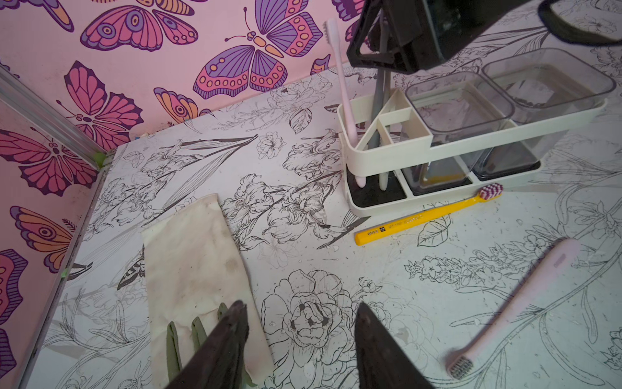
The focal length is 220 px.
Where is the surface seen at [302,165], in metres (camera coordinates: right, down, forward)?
(0.003, -0.039, 0.358)

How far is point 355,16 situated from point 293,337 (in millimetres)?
562

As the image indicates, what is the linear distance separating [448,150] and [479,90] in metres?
0.08

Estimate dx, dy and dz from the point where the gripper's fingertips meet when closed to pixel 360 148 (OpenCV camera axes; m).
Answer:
(0.058, -0.089, 0.118)

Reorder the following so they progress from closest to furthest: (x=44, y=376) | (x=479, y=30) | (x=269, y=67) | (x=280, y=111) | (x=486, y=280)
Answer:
(x=479, y=30)
(x=486, y=280)
(x=44, y=376)
(x=280, y=111)
(x=269, y=67)

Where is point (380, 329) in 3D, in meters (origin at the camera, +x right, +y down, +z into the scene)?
(0.028, 0.045, 0.075)

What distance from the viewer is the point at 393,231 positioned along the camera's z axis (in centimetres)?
26.3

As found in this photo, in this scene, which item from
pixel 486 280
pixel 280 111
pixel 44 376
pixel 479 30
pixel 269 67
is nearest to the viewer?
pixel 479 30

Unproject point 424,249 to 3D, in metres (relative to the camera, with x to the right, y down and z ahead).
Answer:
(0.143, 0.064, 0.251)

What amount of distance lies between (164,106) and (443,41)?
55.8 centimetres

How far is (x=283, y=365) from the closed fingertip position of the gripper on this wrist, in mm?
171

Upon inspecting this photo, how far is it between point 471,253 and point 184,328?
331mm

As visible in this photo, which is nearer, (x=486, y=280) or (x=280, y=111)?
(x=486, y=280)

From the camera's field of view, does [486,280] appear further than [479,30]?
Yes

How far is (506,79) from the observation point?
0.24 metres

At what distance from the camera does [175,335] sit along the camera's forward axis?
246mm

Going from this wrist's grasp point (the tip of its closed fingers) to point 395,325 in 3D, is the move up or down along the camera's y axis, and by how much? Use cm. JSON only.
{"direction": "down", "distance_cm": 7.6}

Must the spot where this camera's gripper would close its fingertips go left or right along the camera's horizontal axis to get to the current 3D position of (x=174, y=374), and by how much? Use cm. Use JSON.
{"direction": "left", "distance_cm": 12.9}

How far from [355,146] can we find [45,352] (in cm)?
45.6

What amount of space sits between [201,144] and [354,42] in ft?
1.18

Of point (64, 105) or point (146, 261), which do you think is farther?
point (64, 105)

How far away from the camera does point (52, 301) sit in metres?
0.33

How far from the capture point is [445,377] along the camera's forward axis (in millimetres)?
192

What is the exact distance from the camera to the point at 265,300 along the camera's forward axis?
0.847ft

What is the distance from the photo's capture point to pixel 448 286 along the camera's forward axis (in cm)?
22.7

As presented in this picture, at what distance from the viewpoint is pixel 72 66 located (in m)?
0.41

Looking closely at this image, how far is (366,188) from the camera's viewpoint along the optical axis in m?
0.29
